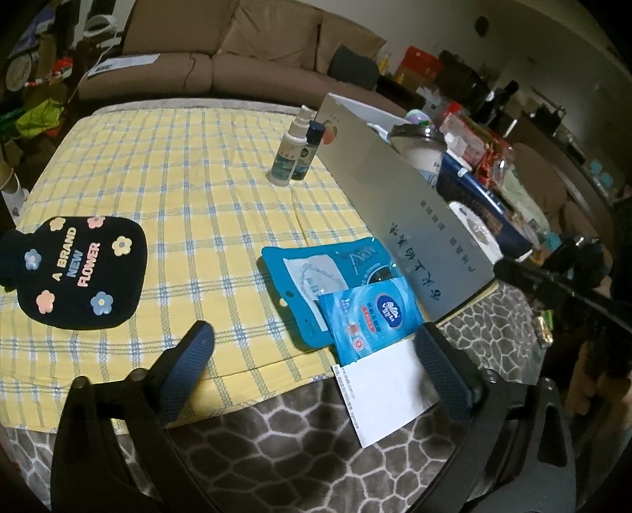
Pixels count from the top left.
Q: Less than 400 millimetres between the lens and the counter at (166, 190)?
A: yes
Q: depth of the blue pouch at (316, 272)
Use mm.
A: 238 millimetres
Q: Order the surface at (392, 441) and the surface at (520, 223) by distance to the camera: which is closest?
A: the surface at (392, 441)
Q: What depth would a depth sensor at the camera report for the surface at (410, 275) in mm?
A: 276 millimetres
